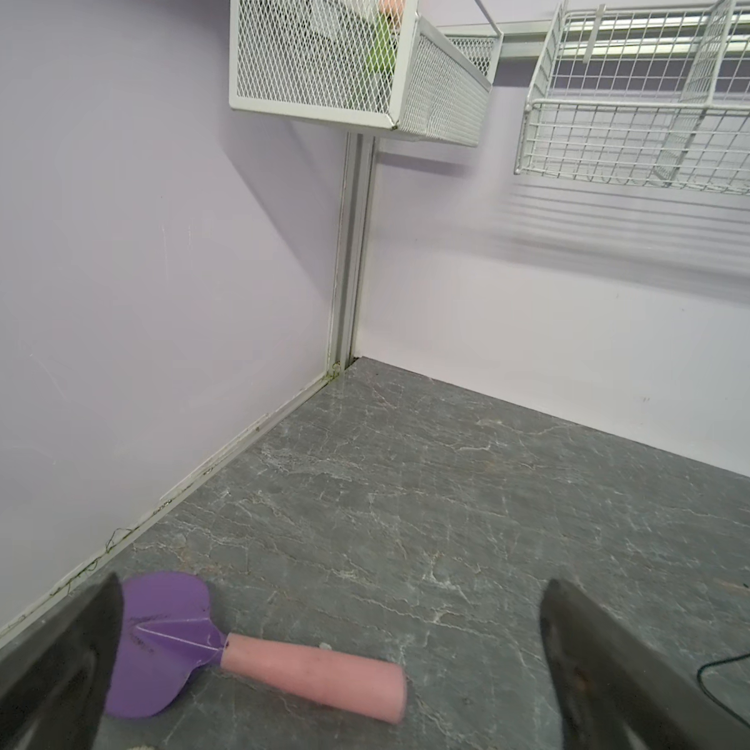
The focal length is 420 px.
The pink handle, length end to end? [cm] -> 10.0 cm.
Compute the norm of the vector from the purple trowel at <172, 639> to the pink handle at <343, 680>. [cm] -> 9.7 cm.
